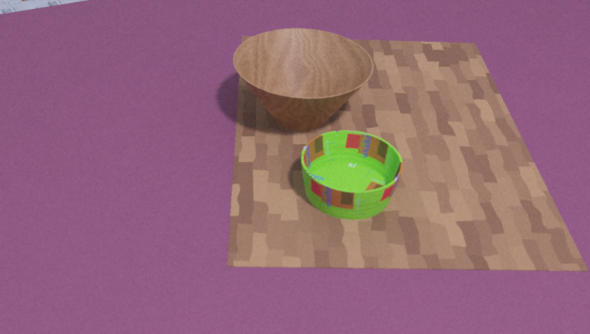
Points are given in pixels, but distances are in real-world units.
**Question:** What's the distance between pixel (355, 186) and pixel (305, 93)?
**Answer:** 11.3 centimetres.

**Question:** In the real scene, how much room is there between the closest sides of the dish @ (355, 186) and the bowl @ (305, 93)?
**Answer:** 1.9 centimetres.

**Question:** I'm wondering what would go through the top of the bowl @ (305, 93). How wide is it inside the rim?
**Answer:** 10.0 centimetres.

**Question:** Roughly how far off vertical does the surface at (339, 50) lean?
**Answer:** 33 degrees.

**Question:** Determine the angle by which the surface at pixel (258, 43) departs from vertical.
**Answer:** 32 degrees.

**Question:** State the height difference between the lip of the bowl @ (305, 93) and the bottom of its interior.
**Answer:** 4.7 centimetres.

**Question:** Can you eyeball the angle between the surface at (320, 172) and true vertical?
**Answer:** 89 degrees.

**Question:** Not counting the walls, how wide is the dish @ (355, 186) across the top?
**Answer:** 6.3 centimetres.

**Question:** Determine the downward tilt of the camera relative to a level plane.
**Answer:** 38 degrees.

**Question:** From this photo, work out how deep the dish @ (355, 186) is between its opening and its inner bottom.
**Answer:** 2.4 centimetres.

